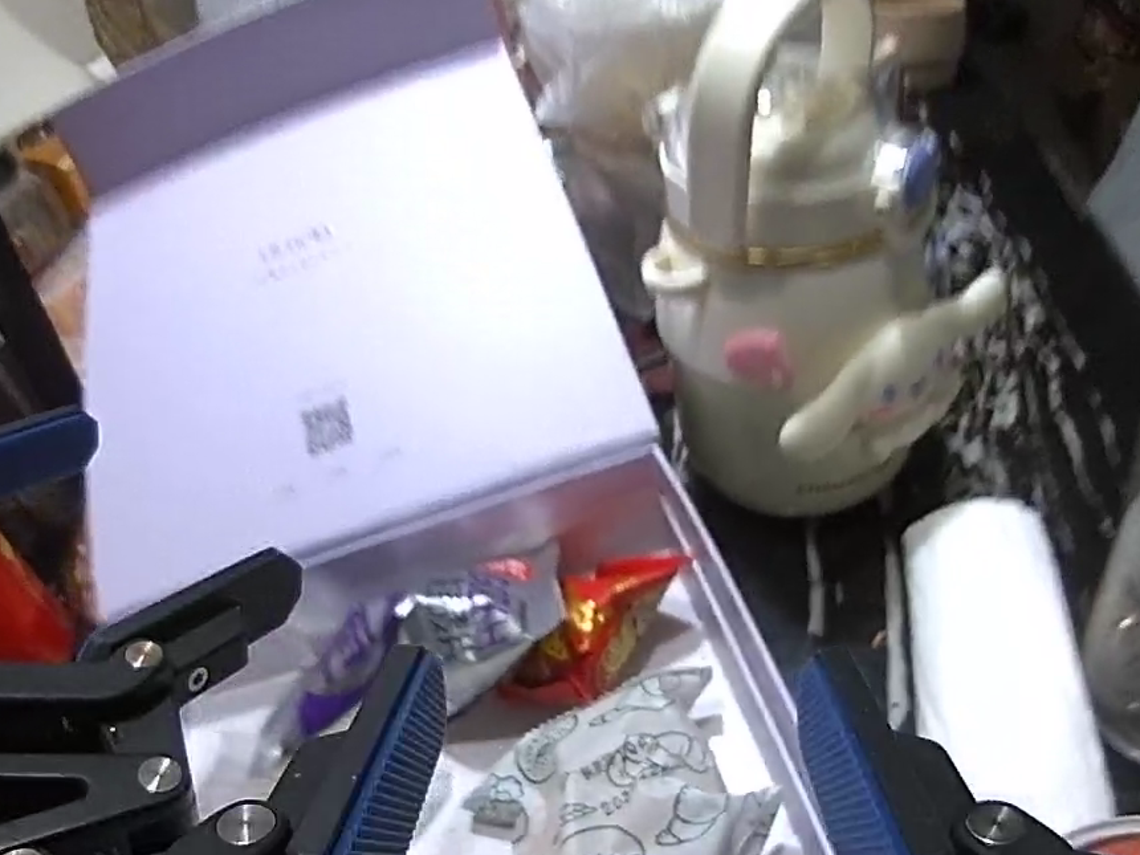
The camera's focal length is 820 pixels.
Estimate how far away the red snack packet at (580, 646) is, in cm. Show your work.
Real size: about 5.6 cm
Edge pixels: (544, 707), (632, 559)
Apparent size = sqrt((632 - 544)^2 + (707 - 559)^2) = 172 px
Depth = focal length * real size / apparent size = 820 * 5.6 / 172 = 26.7 cm
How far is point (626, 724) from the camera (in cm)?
21.3
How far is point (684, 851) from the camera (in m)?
0.186
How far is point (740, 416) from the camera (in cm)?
26.4
